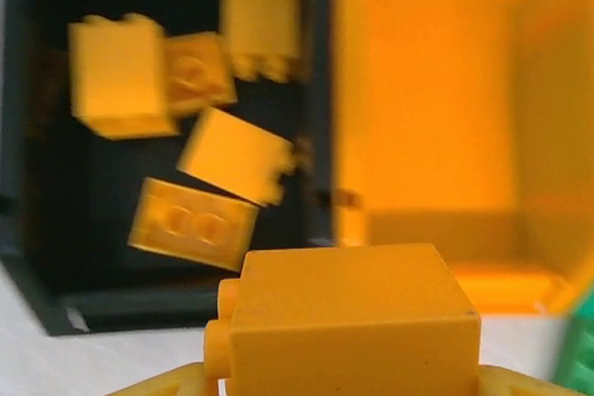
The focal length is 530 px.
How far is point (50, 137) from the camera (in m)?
0.206
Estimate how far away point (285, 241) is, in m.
0.272
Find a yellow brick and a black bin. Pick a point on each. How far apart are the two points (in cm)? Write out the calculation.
Yellow brick: at (347, 362), depth ≈ 7.8 cm
Black bin: at (30, 276), depth ≈ 19.2 cm
Gap across the image ≈ 11.4 cm
Depth gap = 19.2 − 7.8 = 11.4 cm
Distance = √(gap across the image² + depth gap²) = √(11.4² + 11.4²) = 16.1 cm
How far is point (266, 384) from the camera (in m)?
0.078
